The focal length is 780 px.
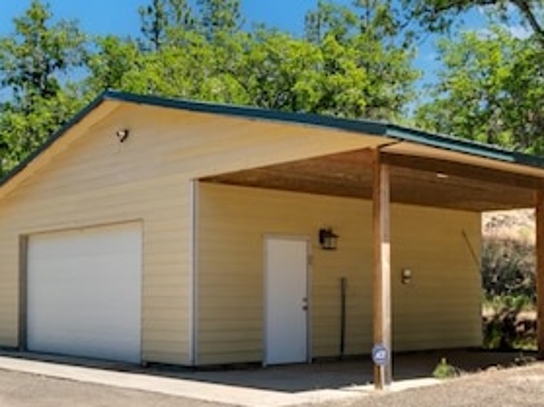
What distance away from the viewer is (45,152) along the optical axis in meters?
13.8

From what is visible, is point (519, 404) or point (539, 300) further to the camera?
point (539, 300)

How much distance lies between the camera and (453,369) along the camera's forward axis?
35.0ft

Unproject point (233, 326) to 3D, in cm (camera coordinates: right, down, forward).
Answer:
(-57, 180, 1127)

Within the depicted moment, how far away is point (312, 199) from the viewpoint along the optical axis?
1274cm

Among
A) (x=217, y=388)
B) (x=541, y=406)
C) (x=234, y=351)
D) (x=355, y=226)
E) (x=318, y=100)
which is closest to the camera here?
(x=541, y=406)

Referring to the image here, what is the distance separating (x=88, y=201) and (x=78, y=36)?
52.3 feet

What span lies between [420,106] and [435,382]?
15.8m

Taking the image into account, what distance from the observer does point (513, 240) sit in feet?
84.0

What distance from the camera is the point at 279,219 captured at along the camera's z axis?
1219 cm

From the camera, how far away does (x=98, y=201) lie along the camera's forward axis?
1292 cm

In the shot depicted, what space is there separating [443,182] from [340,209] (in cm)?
195

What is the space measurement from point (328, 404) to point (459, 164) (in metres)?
3.85

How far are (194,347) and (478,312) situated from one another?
24.6 ft

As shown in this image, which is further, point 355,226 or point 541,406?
point 355,226

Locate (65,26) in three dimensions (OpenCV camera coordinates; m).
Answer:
(-7.17, -6.12, 27.55)

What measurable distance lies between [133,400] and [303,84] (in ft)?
54.9

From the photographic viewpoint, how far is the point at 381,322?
8.62m

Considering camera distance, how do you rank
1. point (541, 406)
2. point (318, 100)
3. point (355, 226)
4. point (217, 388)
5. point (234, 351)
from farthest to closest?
point (318, 100), point (355, 226), point (234, 351), point (217, 388), point (541, 406)

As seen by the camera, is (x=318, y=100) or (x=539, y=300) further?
(x=318, y=100)

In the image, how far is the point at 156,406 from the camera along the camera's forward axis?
7969 mm

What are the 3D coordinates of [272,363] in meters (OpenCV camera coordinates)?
(0.00, 2.45, 11.72)

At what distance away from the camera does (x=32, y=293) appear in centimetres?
1470
